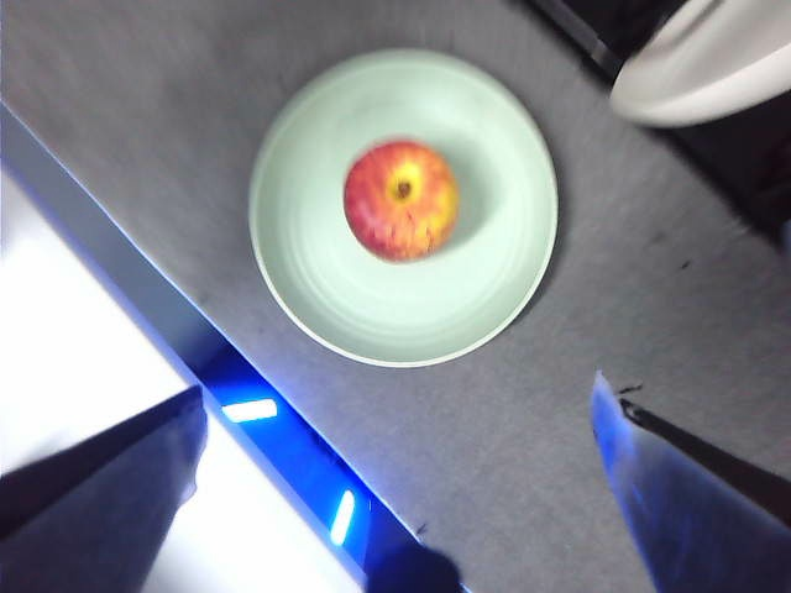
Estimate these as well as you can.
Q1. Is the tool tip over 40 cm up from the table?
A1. no

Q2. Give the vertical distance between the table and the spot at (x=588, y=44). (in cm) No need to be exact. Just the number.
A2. 2

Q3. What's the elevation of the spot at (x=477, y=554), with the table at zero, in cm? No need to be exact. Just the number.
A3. 0

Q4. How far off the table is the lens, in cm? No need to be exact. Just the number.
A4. 38

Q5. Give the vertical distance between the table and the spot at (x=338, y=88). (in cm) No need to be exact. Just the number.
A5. 2

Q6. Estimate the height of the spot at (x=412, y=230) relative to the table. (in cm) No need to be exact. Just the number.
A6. 7

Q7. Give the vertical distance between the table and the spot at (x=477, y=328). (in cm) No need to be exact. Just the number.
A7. 2

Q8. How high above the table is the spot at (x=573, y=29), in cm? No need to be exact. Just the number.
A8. 2

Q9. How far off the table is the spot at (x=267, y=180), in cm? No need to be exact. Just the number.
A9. 2

